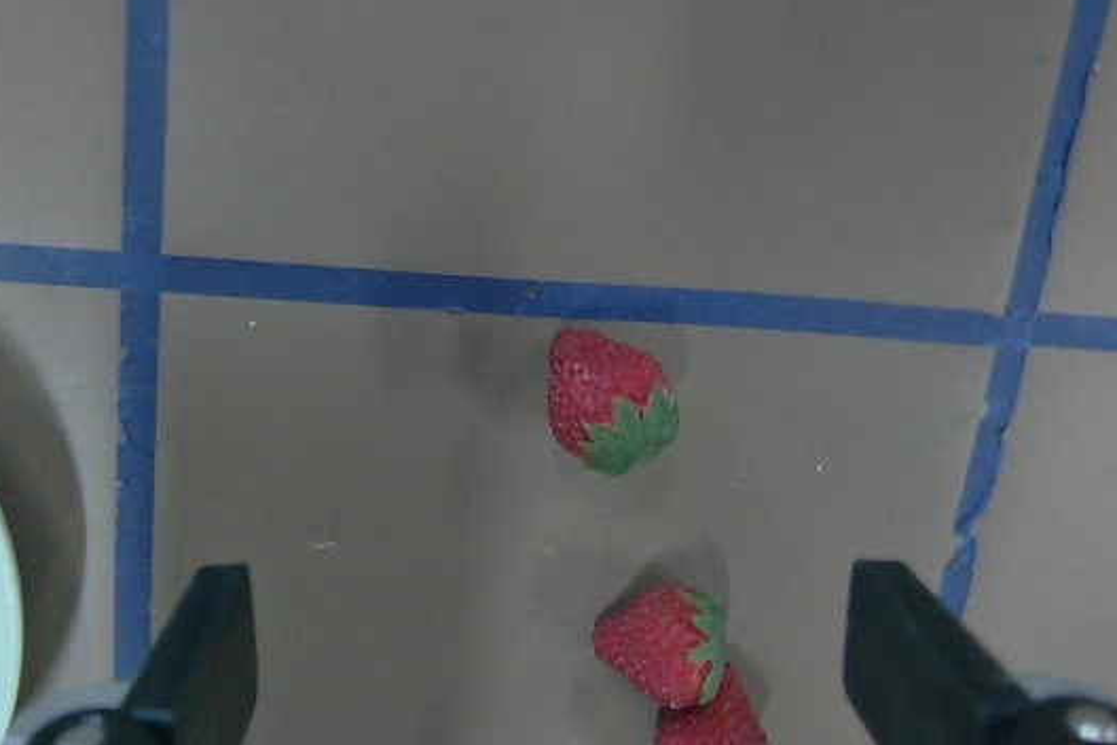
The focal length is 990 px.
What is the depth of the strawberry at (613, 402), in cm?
25.1
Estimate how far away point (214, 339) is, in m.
0.254
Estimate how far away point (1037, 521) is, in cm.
29.2
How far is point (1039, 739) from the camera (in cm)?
9.9
